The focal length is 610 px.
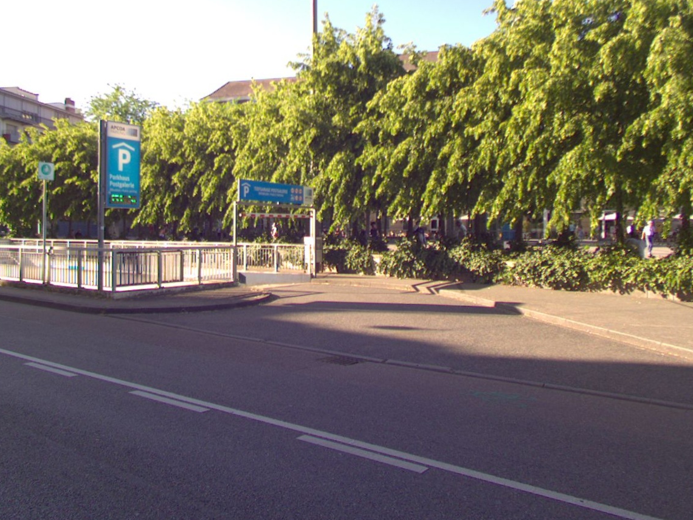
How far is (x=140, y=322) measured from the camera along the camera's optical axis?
10.8 meters

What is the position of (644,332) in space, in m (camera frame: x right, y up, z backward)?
(4.25, -1.00, -9.63)

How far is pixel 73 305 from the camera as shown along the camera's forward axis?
12.1 meters

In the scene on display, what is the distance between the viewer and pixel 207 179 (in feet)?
85.9

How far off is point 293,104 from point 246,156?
309cm

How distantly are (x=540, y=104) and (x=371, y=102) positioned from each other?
6.26 metres

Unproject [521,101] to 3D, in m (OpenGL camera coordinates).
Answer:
(4.22, 3.79, -15.38)

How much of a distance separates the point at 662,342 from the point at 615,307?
3.46 metres

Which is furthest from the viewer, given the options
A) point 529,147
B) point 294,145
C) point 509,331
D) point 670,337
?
point 294,145

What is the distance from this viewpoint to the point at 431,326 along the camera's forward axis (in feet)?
34.7

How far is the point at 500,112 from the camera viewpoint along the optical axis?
1565 cm

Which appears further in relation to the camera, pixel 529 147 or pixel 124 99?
pixel 124 99

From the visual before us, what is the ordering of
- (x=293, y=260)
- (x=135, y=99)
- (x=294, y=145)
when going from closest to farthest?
(x=294, y=145), (x=293, y=260), (x=135, y=99)

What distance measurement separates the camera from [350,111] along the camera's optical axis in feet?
64.3

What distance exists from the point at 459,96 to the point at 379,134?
134 inches

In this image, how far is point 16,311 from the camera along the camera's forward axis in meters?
11.6

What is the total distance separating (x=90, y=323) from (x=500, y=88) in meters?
11.2

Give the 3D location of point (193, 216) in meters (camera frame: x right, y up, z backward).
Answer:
(-7.00, 1.90, -27.11)

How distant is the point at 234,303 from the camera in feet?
41.3

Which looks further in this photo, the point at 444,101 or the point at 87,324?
the point at 444,101

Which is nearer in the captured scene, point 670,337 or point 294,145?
point 670,337

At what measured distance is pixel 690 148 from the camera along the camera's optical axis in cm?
1215

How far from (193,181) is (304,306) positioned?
16122mm
